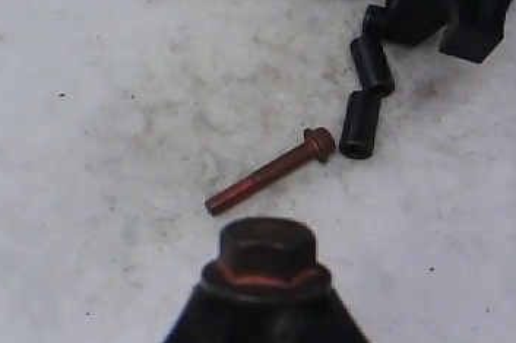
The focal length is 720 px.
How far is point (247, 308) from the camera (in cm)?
10.0
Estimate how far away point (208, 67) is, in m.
0.406
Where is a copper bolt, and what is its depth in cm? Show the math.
Pixel: (317, 146)
Edge pixels: (221, 213), (330, 136)
Size in the image = √((330 - 221)² + (213 - 136)²) = 133 px
Actual size ≈ 7.0 cm
Depth = focal length · actual size / size in the image = 720 · 7.0 / 133 = 37.9 cm
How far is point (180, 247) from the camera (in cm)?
35.4
